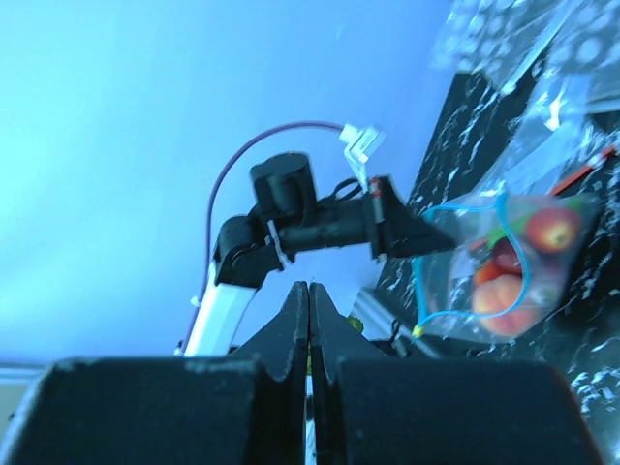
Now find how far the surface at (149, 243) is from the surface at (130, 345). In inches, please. 9.7
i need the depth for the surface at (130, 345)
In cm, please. 84.4
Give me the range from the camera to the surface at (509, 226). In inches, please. 16.9
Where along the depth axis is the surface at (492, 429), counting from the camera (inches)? 1.2
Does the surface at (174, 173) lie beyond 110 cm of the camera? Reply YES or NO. NO
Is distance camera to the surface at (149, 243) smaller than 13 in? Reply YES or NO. NO
